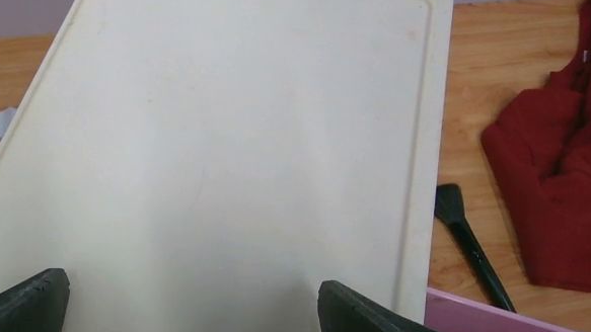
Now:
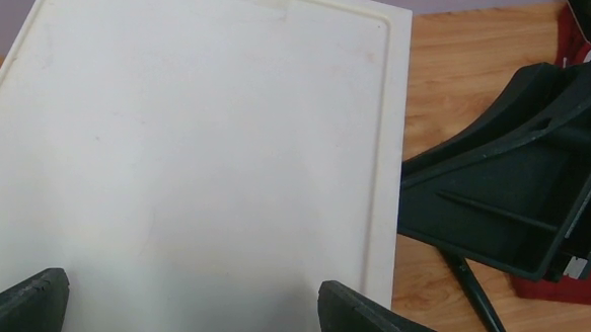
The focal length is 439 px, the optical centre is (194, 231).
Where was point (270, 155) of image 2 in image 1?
[308, 120]
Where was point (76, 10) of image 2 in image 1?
out of view
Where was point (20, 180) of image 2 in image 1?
[72, 136]
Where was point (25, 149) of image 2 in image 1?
[76, 107]
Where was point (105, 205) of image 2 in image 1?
[152, 162]
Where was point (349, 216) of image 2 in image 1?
[383, 179]
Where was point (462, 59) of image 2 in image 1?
[482, 50]
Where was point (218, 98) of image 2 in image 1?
[258, 66]
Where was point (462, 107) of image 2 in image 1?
[481, 98]
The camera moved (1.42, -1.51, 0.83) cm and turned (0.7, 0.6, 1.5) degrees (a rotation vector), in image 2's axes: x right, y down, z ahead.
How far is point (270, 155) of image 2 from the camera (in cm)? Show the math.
Match in image 1: (308, 120)
Lens distortion: small
With the camera's turn undone = (308, 120) rotated by (-0.7, -0.6, -1.5) degrees = (300, 123)
Shift in y = 123 - 155 = -32 px
Pixels from centre = 123 - 231 = -108 px
Depth = (focal length * move down - pixels from centre * move ahead) / shift = (439 * (-1.51) - (-108) * 0.83) / (-32) = (-662.89 - (-89.64)) / (-32) = -573.25 / (-32) = 17.9 cm
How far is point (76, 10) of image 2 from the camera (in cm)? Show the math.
Match in image 1: out of view, so can't triangulate
Estimated depth: about 19.3 cm
